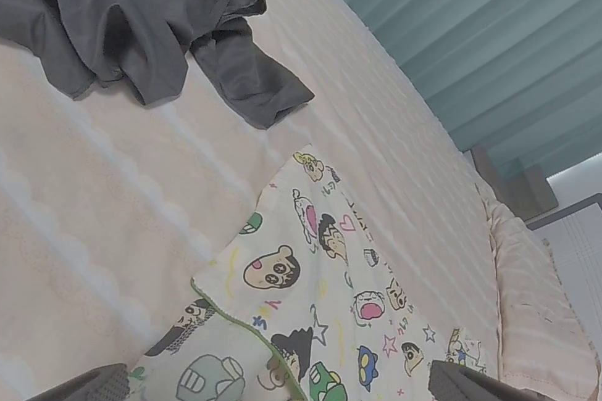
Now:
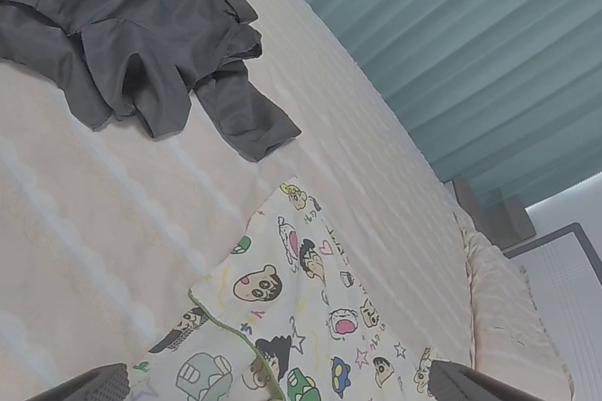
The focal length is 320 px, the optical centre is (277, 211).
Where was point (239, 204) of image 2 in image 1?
[248, 177]
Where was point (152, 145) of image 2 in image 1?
[143, 113]
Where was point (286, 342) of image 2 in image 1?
[307, 334]
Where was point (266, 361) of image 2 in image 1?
[284, 359]
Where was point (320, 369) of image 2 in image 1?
[345, 362]
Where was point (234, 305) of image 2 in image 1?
[245, 294]
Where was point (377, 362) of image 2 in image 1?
[405, 348]
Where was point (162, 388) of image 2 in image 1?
[160, 400]
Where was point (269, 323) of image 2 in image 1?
[286, 314]
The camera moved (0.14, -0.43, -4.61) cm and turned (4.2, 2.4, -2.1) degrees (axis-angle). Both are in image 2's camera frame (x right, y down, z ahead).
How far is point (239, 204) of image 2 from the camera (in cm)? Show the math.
In image 1: (248, 177)
Lens distortion: small
Corrected for the turn = (248, 177) rotated by (-4.2, -2.4, 2.1) degrees = (235, 199)
Parallax in y = 199 - 204 = -5 px, too small to triangulate
Depth ≈ 36.3 cm
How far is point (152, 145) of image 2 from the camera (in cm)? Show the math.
In image 1: (143, 113)
Lens distortion: too large to triangulate
Depth ≈ 31.5 cm
